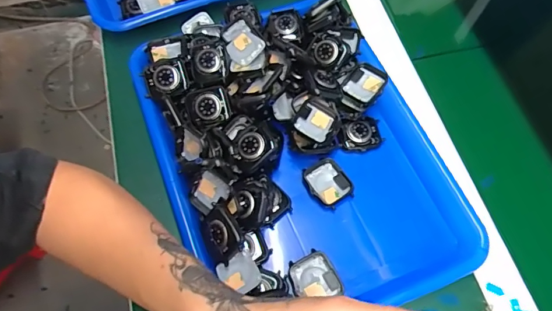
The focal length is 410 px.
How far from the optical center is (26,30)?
1329 mm

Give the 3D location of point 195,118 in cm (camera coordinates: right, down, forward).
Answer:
(-7.7, -3.6, 39.6)

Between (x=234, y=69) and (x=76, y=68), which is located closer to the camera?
(x=234, y=69)

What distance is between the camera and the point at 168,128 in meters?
0.41

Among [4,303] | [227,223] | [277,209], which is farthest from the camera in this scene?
[4,303]

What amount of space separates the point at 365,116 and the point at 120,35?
29.0 centimetres

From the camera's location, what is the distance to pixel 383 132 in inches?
16.73

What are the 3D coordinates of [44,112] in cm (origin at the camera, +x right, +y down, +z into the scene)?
(-68.0, -12.5, 120.9)

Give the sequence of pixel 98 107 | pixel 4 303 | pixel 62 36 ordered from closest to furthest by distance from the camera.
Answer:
pixel 4 303 → pixel 98 107 → pixel 62 36

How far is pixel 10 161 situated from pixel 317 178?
261 mm

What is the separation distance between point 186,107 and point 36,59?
1.13m

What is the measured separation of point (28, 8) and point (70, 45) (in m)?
0.16

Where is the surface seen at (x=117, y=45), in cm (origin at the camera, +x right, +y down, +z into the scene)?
(-18.3, -12.6, 47.3)

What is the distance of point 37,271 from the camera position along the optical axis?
101.6 centimetres

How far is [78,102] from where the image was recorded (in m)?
1.25

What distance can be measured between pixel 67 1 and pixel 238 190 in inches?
50.05

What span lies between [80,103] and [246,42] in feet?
3.29

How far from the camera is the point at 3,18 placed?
1303 mm

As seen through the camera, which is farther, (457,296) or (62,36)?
(62,36)

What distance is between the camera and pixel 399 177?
1.352 feet

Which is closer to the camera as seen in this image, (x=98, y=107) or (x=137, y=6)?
(x=137, y=6)

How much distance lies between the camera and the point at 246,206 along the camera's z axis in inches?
14.33

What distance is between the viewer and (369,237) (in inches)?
15.01
